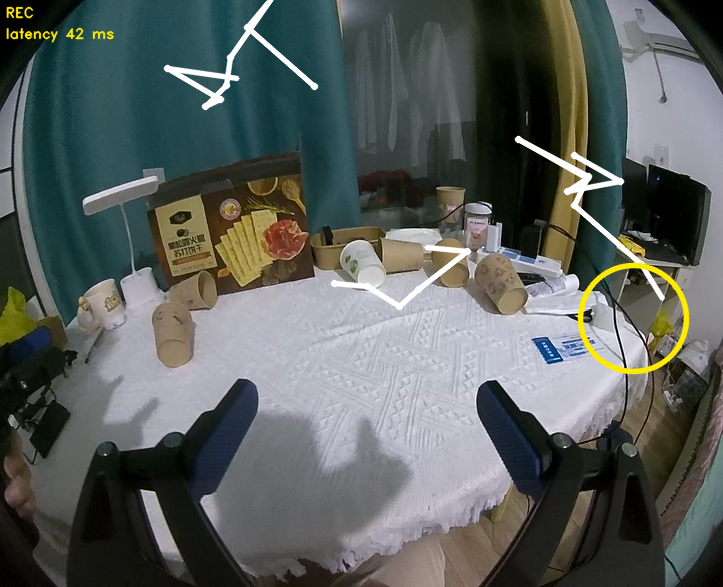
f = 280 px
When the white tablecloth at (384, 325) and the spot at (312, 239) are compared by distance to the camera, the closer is the white tablecloth at (384, 325).
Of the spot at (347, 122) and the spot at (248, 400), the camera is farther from the spot at (347, 122).
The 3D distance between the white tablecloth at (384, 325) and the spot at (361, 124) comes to 836 mm.
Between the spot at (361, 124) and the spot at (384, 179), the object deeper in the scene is the spot at (384, 179).
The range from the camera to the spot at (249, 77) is 427 mm.
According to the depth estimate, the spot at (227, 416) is 81 mm from the camera.
